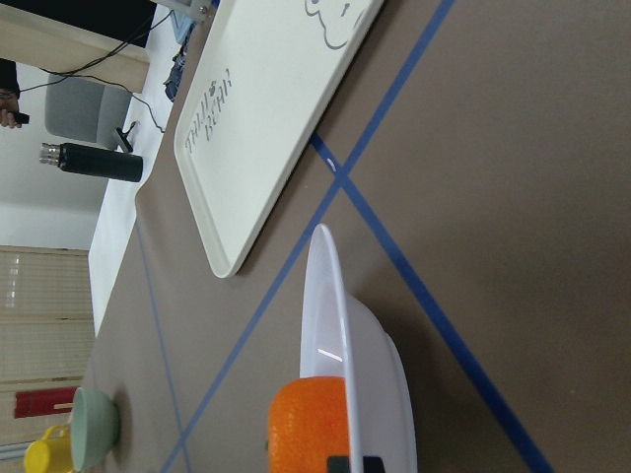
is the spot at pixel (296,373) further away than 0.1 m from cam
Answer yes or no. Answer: Yes
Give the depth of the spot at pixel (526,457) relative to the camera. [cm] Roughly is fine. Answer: About 21 cm
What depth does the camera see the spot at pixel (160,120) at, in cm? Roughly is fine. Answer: About 109 cm
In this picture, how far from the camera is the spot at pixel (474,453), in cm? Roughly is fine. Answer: About 23 cm
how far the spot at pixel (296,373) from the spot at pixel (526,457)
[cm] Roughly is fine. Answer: About 20 cm
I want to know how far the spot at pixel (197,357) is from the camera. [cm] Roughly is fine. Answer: About 53 cm
